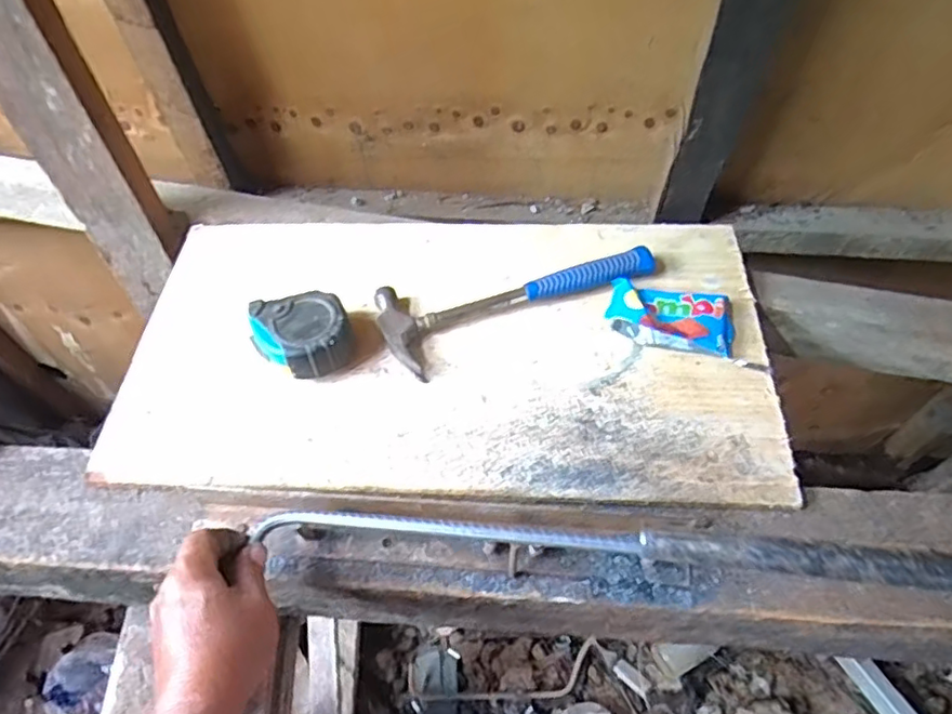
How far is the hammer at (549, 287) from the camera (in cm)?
61.5
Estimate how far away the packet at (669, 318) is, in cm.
59.4
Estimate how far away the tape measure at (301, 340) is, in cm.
58.4
